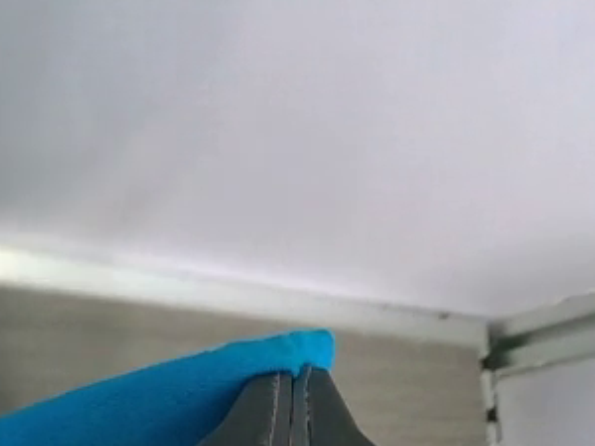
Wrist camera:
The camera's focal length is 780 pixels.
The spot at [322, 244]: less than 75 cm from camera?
yes
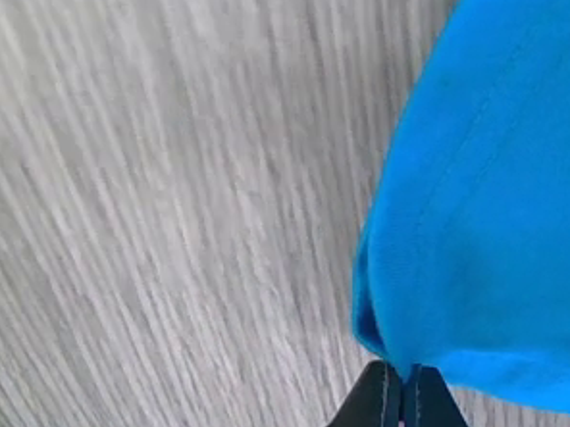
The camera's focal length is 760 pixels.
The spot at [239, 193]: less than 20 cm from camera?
yes
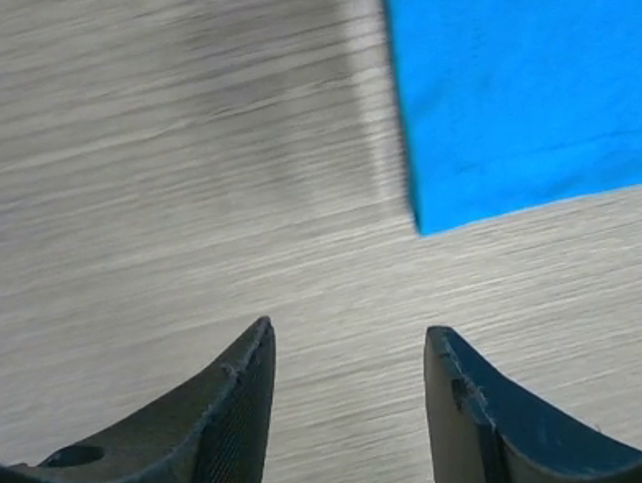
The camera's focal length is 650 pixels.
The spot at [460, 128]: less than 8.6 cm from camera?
no
